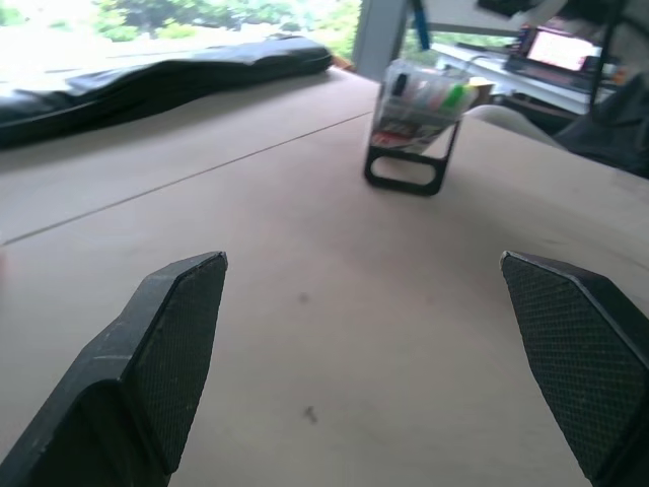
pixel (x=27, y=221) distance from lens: 24.2 cm
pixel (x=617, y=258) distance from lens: 33.4 cm
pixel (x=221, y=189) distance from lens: 31.5 cm
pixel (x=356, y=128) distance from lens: 47.6 cm
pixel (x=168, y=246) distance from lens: 24.8 cm
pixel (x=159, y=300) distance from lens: 6.9 cm
